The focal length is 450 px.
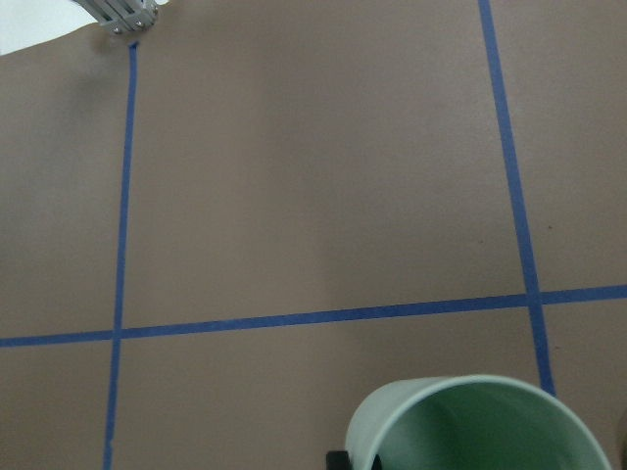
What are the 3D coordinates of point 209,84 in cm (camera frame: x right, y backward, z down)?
(-11.3, -48.9, -16.1)

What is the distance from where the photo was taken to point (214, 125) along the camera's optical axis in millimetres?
475

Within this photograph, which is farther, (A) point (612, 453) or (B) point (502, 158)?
(B) point (502, 158)

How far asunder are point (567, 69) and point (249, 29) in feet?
1.051

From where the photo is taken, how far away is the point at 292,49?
476 millimetres

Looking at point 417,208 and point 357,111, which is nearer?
point 417,208

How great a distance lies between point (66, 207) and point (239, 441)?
1.023ft

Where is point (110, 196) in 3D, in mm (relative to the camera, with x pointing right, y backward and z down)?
(-218, -485, -40)

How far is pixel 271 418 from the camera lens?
389mm

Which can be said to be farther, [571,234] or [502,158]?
[502,158]

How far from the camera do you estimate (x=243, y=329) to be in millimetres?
415

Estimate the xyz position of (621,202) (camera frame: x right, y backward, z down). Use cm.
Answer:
(24.9, -36.5, -2.5)

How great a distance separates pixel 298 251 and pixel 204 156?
147 mm

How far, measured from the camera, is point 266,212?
1.434 feet

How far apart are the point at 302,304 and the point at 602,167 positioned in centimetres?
27.8

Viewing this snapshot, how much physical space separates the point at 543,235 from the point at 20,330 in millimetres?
515

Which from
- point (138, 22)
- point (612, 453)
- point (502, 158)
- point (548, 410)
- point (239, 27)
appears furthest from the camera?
point (138, 22)

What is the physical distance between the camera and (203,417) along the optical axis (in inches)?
15.85

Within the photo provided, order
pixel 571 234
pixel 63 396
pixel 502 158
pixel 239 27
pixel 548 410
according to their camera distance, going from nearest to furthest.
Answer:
pixel 548 410 < pixel 571 234 < pixel 502 158 < pixel 63 396 < pixel 239 27

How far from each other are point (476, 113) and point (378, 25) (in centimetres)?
13.8

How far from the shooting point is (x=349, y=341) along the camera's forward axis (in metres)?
0.389

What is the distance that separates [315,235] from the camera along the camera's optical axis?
0.420m

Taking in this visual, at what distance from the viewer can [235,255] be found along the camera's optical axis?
1.423ft
